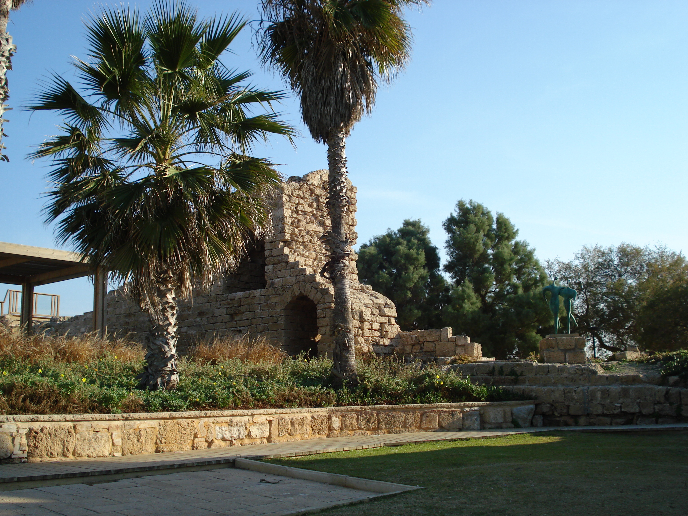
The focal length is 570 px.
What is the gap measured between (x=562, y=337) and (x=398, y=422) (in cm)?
518

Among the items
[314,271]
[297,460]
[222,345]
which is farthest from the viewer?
[314,271]

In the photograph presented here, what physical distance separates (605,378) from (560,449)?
460cm

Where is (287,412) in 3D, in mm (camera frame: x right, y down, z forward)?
(-791, 2171, 8070)

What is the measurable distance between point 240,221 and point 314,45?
400 cm

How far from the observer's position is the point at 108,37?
316 inches

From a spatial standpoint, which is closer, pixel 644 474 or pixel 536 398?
pixel 644 474

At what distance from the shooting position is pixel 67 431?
6207mm

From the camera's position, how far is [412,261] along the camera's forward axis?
31.0 meters

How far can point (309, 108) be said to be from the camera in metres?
10.7

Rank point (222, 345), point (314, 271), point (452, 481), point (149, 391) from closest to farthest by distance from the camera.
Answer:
point (452, 481)
point (149, 391)
point (222, 345)
point (314, 271)

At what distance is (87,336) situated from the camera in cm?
1082

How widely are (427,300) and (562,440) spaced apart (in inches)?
903

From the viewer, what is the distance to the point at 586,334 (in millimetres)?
26844

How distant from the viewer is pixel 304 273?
14602mm

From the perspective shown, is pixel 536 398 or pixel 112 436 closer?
pixel 112 436

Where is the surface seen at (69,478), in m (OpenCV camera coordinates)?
(-2.50, 2.01, 5.23)

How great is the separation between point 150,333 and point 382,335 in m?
7.56

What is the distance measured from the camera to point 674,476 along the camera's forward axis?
16.2 ft

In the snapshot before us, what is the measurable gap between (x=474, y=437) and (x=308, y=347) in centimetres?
753

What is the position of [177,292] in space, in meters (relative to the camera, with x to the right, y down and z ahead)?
(-2.55, 0.53, 8.78)

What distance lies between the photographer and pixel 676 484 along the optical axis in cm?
462
